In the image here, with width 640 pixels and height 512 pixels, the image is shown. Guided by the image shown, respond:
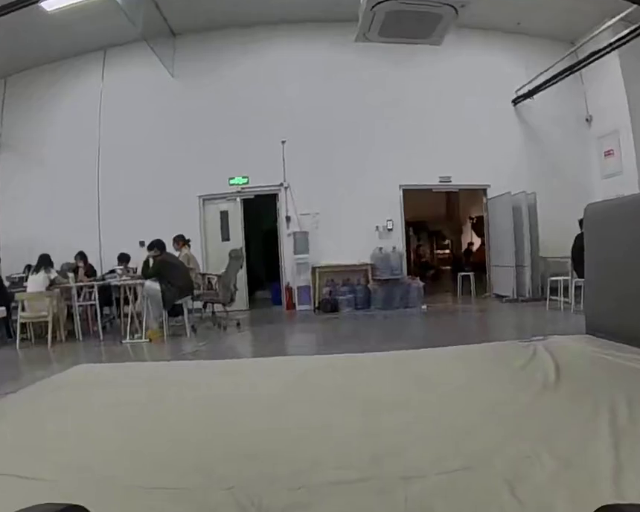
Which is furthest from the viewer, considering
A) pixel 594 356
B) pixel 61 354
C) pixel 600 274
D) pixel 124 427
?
pixel 61 354

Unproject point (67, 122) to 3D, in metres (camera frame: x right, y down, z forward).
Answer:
(-4.888, -2.694, 7.123)

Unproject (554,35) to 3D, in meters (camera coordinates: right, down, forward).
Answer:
(4.708, -4.671, 7.160)

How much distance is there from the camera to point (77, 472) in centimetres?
58.3

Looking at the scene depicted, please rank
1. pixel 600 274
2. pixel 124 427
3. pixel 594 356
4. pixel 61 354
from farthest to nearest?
pixel 61 354 > pixel 600 274 > pixel 594 356 > pixel 124 427

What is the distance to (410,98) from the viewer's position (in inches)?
289.95

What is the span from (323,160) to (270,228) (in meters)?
1.519

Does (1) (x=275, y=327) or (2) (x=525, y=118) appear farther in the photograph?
(2) (x=525, y=118)

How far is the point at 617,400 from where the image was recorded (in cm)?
73.3

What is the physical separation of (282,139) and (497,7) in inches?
183.45

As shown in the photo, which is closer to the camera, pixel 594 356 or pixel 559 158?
pixel 594 356

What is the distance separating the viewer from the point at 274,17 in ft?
23.077

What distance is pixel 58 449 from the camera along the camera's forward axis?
666 mm

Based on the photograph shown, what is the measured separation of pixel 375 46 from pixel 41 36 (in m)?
6.218

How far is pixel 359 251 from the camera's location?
23.930 feet

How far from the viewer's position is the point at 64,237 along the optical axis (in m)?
7.087

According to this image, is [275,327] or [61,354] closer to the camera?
[61,354]

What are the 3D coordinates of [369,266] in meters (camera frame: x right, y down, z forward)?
(0.798, 0.158, 6.814)

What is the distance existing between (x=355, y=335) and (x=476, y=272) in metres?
4.110

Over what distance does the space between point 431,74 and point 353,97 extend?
1570mm

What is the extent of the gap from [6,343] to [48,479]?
572.5 cm

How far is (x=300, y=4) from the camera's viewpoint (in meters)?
6.688

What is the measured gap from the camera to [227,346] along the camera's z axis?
4.423 metres
